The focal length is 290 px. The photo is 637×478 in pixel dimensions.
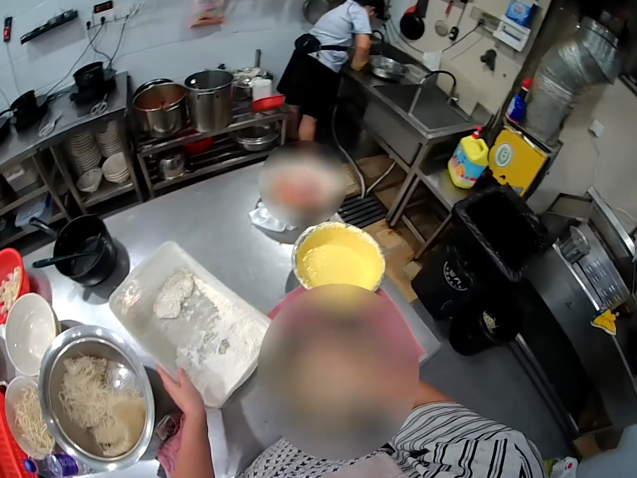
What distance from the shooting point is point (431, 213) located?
207.4cm

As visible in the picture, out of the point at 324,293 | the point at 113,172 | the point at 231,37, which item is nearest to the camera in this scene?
the point at 324,293

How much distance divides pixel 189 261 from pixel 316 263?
0.344 m

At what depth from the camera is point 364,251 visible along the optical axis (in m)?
0.790

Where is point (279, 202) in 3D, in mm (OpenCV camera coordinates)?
(-114, -106, 819)

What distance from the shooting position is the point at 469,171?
1317 mm

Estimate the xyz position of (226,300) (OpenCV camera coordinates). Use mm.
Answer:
(-232, 156, 687)

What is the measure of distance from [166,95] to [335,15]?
1181mm

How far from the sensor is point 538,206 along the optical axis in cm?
140.9

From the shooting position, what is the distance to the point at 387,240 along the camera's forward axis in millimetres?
1901

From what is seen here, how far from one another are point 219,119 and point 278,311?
133.9 centimetres

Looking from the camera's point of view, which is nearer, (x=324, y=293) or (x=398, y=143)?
(x=324, y=293)

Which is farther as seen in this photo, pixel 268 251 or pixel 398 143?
pixel 398 143

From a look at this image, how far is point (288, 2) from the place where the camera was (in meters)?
1.544

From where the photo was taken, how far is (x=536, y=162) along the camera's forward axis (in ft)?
3.655

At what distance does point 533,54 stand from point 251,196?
1711 mm

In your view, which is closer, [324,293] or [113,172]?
[324,293]

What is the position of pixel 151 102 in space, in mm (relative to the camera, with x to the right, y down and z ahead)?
(-1033, -813, 1386)

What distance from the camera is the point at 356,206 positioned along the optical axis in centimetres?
201.1

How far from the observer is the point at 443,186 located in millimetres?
1464

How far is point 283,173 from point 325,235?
0.213 metres

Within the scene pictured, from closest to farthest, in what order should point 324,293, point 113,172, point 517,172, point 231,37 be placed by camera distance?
point 324,293
point 517,172
point 113,172
point 231,37

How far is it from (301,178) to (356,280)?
13.70 inches
